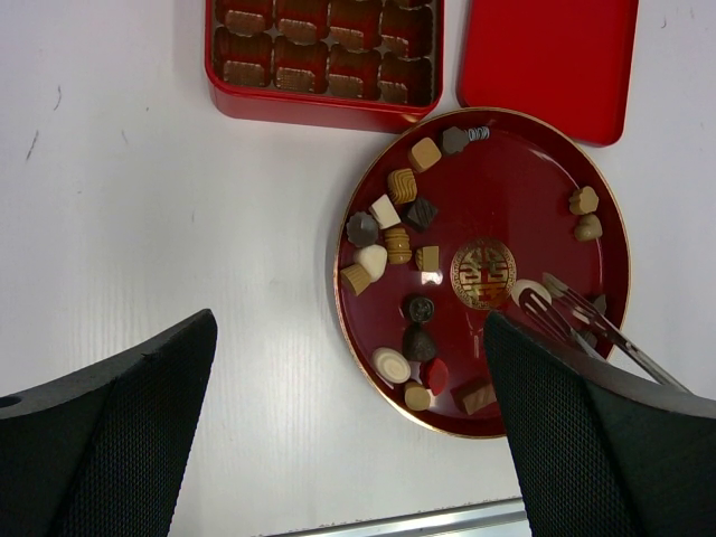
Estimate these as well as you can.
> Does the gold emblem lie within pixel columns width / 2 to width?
yes
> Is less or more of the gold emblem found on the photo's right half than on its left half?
more
